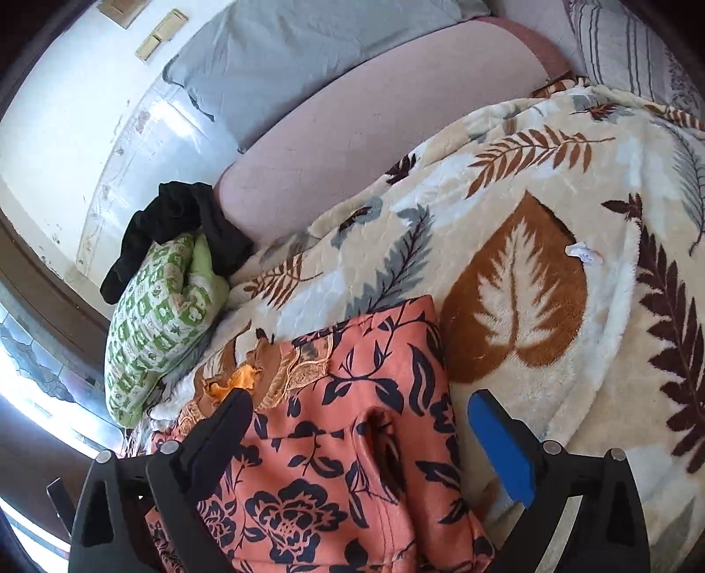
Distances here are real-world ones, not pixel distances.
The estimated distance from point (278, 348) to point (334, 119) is 34.4 cm.
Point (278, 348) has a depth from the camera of 28.4 cm.
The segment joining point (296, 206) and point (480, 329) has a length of 34.1 cm.
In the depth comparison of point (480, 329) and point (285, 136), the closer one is point (480, 329).
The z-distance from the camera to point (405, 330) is 18.0 cm.
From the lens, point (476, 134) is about 29.3 cm away.
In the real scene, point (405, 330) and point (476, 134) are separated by 31.3 cm, point to point.
